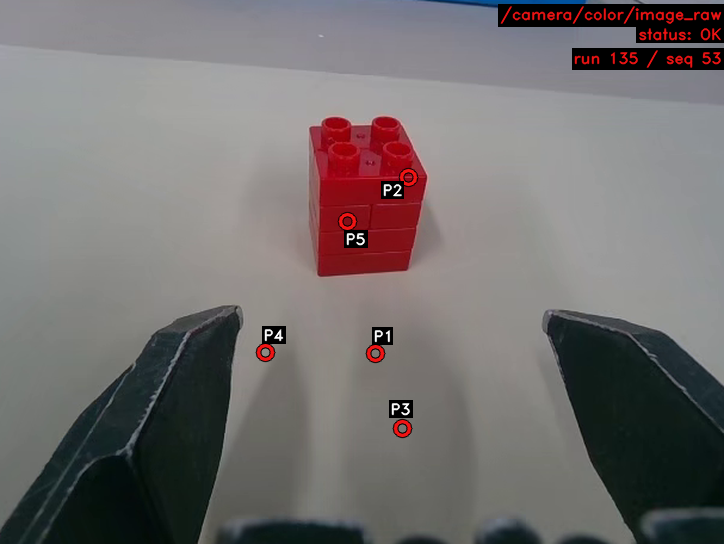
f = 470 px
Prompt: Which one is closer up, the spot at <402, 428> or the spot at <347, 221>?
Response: The spot at <402, 428> is closest.

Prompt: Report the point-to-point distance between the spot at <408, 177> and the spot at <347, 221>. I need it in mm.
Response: Close to 22 millimeters.

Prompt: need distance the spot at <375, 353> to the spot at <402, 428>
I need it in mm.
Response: Estimated: 23 millimeters.

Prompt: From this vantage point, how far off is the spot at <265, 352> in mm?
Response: It's about 126 millimeters away.

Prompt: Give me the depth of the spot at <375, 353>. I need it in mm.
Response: 129 millimeters.

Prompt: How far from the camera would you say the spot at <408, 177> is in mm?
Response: 136 millimeters.

